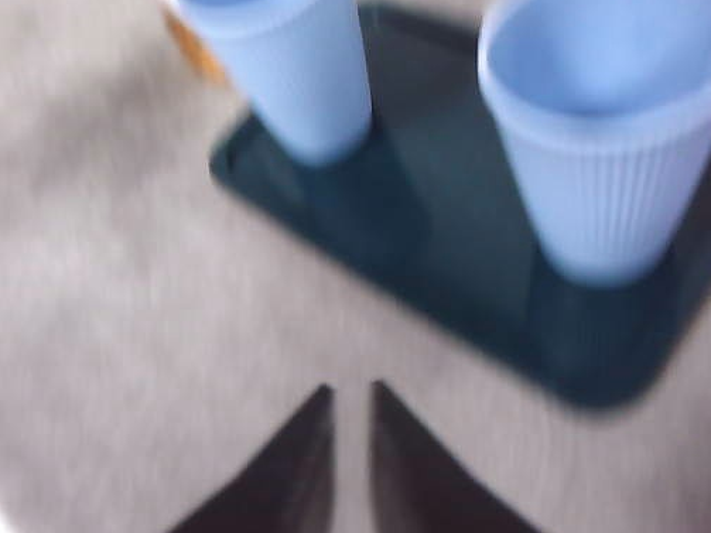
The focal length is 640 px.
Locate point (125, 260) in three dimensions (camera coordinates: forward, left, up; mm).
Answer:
(371, 134, 3)

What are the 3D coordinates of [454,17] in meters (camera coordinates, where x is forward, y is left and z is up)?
(0.387, -0.060, 0.152)

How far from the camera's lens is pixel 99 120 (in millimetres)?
439

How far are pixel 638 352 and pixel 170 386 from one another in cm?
21.7

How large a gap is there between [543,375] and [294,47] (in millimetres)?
178

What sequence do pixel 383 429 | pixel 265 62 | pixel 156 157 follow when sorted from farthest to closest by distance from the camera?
pixel 156 157
pixel 265 62
pixel 383 429

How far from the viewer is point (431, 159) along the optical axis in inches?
13.37

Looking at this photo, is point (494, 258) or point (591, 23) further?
point (494, 258)

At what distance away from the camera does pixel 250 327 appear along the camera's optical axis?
1.065ft

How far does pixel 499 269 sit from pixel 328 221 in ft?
0.311

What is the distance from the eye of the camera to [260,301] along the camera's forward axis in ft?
1.085

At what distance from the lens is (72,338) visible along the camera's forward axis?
35.3 cm

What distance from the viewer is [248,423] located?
0.300 metres

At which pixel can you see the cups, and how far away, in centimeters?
(276, 36), 27.2 centimeters

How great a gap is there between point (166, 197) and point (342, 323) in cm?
14.9

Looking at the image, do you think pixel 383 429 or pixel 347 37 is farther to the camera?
pixel 347 37

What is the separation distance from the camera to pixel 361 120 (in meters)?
0.351

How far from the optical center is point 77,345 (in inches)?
13.77
